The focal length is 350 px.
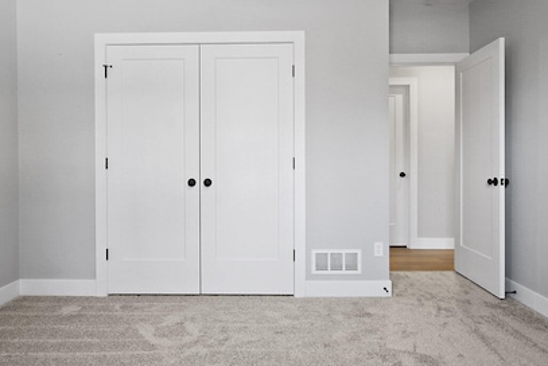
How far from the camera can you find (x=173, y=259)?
2887mm

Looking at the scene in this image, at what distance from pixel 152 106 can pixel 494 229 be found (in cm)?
293

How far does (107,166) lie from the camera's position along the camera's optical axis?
9.28 feet

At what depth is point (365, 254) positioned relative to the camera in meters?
2.90

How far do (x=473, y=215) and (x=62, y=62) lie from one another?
12.4 ft

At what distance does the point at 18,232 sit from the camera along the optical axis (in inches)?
112

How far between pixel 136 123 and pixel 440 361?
103 inches

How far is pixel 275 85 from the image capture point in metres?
2.80

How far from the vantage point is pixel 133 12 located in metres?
2.76

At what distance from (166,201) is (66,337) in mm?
1126

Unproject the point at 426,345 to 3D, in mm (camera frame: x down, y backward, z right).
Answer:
(943, -2153, 886)

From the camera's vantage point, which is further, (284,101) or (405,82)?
(405,82)

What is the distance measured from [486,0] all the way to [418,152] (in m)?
1.86

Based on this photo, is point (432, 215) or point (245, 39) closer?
point (245, 39)

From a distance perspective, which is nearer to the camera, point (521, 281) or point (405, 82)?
point (521, 281)

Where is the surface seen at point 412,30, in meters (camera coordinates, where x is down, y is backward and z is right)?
(-1.56, -3.53, 1.40)

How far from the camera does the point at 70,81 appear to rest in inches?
110

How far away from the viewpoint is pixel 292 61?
9.15 ft

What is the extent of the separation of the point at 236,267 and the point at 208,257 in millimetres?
243

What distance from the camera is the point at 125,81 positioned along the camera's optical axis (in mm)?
2787

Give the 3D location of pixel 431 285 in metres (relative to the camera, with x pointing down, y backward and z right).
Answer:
(0.88, -3.17, 1.36)
